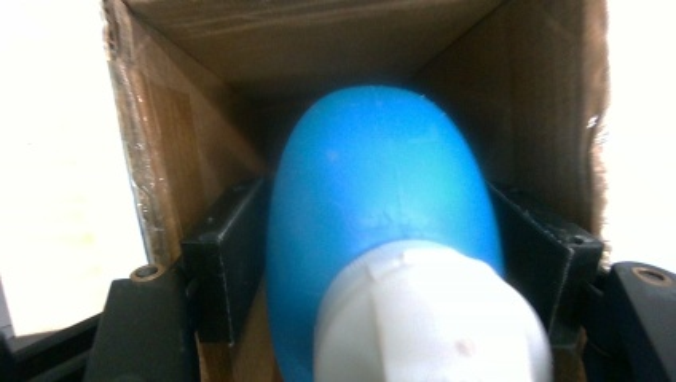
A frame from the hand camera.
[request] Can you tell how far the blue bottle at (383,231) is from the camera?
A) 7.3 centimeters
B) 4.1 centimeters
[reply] A) 7.3 centimeters
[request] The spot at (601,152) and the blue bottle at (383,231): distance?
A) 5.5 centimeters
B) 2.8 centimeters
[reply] A) 5.5 centimeters
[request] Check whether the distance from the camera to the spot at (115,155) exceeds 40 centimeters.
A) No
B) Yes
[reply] A) No
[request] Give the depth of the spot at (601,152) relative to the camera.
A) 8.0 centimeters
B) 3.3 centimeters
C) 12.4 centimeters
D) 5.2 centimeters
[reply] A) 8.0 centimeters
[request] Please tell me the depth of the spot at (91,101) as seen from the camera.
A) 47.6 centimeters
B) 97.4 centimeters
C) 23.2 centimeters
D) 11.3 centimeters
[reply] C) 23.2 centimeters
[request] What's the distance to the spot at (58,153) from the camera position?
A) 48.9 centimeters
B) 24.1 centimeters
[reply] B) 24.1 centimeters
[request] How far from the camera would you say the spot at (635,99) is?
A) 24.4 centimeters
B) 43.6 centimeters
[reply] A) 24.4 centimeters
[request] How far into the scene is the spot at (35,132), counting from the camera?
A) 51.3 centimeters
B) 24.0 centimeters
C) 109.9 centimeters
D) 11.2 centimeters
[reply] B) 24.0 centimeters
